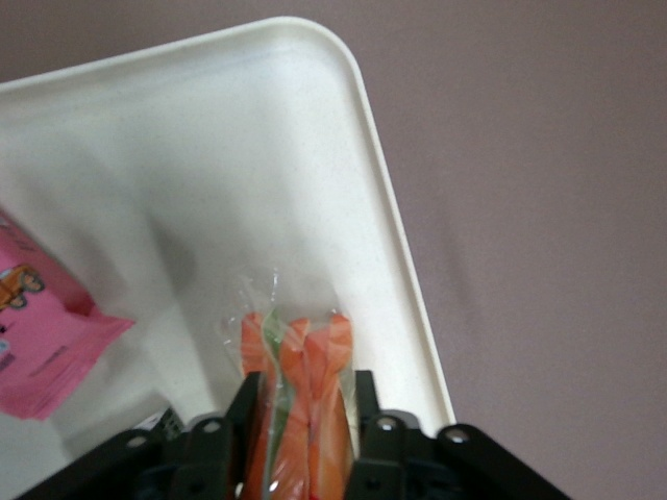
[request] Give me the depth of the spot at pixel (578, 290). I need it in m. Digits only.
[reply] 0.219
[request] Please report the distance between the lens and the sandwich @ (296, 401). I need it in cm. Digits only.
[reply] 14.2
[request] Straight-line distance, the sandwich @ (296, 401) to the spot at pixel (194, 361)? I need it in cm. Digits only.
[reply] 7.8
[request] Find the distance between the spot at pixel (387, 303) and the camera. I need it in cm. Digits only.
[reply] 20.6
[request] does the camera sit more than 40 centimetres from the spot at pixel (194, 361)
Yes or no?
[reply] No
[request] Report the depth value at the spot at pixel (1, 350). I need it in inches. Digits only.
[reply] 6.0
